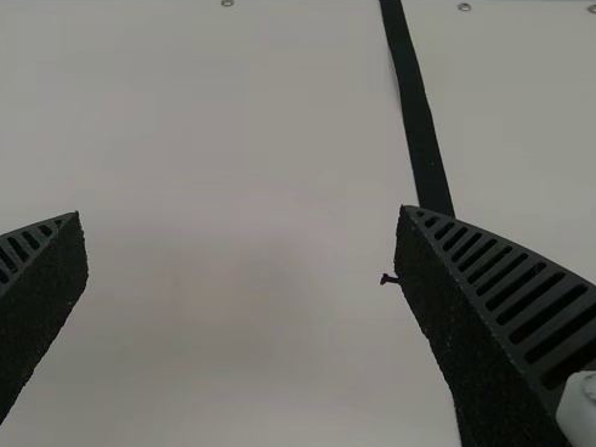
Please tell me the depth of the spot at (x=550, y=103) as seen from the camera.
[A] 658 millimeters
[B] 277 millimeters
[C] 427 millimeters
[C] 427 millimeters
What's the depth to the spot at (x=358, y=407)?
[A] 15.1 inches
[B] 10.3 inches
[B] 10.3 inches
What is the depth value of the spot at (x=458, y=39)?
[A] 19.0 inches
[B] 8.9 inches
[A] 19.0 inches
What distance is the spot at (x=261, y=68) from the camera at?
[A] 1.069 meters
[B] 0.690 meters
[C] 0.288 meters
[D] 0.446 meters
[D] 0.446 meters
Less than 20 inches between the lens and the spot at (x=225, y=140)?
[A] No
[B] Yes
[B] Yes
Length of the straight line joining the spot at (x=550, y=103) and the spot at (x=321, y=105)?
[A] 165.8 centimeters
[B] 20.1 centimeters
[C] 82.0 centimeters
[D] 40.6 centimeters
[B] 20.1 centimeters
